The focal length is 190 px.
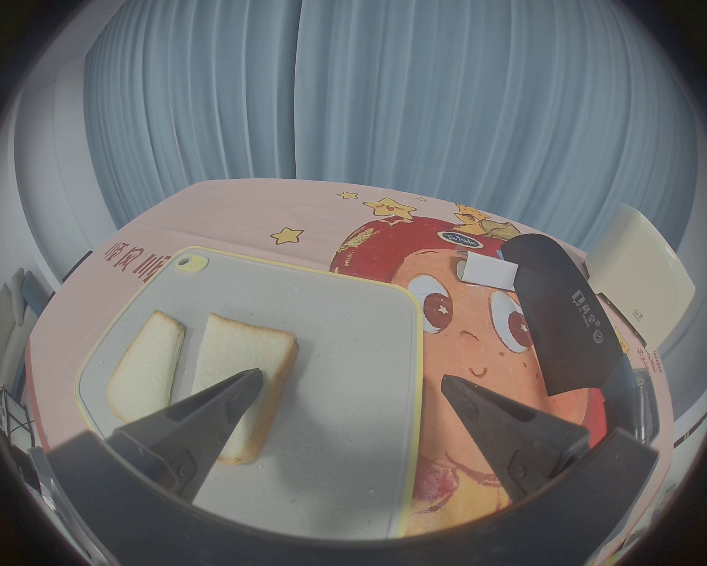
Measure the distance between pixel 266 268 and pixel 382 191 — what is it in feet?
0.909

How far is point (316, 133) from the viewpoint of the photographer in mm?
683

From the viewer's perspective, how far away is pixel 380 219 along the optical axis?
251 mm

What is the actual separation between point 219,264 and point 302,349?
4.98 inches

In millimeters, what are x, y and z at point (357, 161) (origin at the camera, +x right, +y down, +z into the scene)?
(18, -540, 761)

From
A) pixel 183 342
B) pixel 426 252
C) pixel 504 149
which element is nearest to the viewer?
pixel 183 342

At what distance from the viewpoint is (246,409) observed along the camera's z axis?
0.075 m

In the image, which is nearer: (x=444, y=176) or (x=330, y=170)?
(x=444, y=176)

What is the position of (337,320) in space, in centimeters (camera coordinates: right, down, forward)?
(-1.1, 2.5, 13.0)

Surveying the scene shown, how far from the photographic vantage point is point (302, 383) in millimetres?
97

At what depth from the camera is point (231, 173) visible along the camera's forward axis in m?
0.873

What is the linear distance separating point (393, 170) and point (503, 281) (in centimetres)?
76.7

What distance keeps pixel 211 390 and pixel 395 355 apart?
0.098m

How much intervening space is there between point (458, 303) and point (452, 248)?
0.091 m

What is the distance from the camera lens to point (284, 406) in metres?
0.086

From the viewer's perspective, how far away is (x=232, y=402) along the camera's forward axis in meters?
0.065

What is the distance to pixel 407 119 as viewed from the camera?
1.938ft

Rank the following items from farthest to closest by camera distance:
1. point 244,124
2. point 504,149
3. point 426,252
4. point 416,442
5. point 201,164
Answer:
point 201,164, point 244,124, point 504,149, point 426,252, point 416,442

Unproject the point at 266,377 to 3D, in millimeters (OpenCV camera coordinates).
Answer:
(-46, 50, 90)

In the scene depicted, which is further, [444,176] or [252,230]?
[444,176]

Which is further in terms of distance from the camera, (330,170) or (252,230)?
(330,170)

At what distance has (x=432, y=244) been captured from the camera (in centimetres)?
21.4

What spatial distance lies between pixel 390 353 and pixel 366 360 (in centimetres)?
1.6
